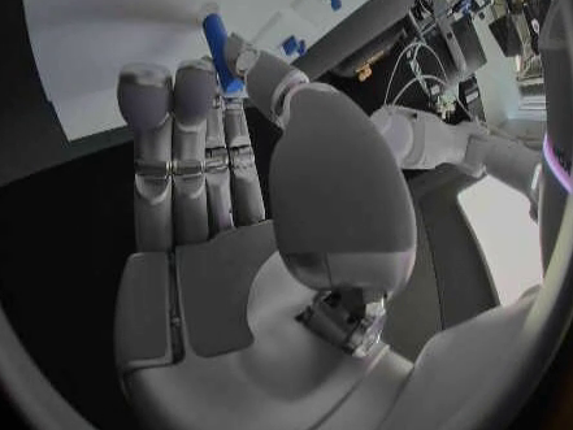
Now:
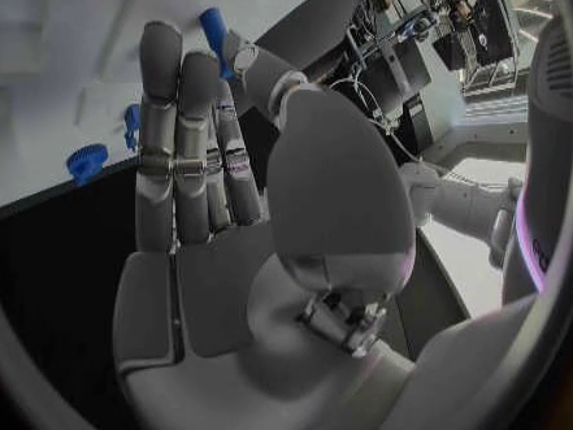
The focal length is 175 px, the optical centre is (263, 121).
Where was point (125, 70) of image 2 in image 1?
[306, 6]
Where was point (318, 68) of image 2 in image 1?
[377, 44]
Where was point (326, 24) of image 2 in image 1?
out of view
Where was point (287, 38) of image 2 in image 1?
[376, 7]
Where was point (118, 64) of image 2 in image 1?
[308, 0]
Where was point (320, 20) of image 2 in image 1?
out of view
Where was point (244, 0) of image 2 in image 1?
out of view
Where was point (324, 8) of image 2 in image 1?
out of view
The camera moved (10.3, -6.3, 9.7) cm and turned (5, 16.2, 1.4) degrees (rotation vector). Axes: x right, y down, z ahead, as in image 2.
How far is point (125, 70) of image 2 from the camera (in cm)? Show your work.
In image 1: (306, 6)
Lens distortion: too large to triangulate
Depth ≈ 11.1 cm
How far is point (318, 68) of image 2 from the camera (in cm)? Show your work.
In image 1: (377, 44)
Lens distortion: too large to triangulate
Depth ≈ 132.5 cm
